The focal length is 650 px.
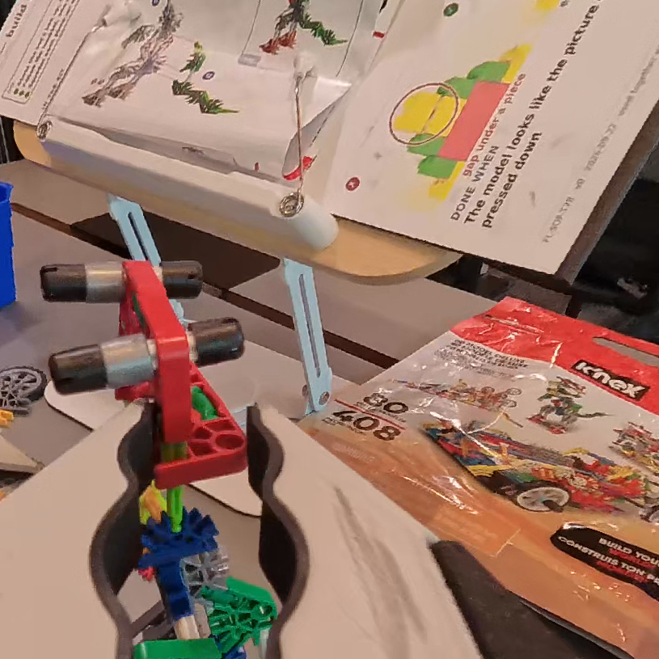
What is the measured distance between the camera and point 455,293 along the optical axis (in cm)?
68.7

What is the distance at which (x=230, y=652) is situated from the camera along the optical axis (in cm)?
17.4

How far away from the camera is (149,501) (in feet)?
0.520

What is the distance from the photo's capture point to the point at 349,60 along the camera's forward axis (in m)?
0.360

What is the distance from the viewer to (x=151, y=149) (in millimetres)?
381

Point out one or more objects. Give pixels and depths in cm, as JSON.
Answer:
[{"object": "tall multicoloured rod-and-connector model", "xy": [180, 509], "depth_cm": 15.3}]

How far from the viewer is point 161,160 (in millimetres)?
355

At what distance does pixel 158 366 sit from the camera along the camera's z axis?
4.96 inches

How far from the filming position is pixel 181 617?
16.6 cm
